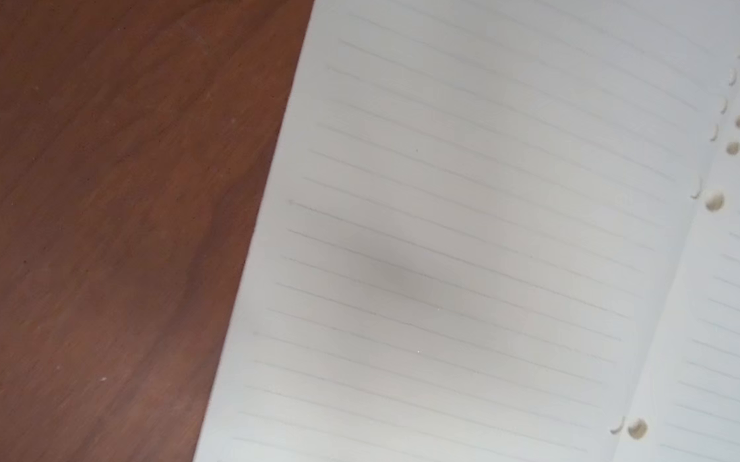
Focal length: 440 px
Q1. Estimate how far from the lens the spot at x=277, y=295 is. Tell me briefly.
A1. Close to 14 cm.

Q2. Tell me the distance from the viewpoint to the spot at x=253, y=56. Tell me briefly.
A2. Estimated at 14 cm.

Q3. Please determine how far apart the spot at x=277, y=295 and the spot at x=253, y=56 are. Tell me briefly.
A3. Estimated: 7 cm.

Q4. i need the depth for the spot at x=704, y=248
Answer in a sentence.
A4. It's about 16 cm away.

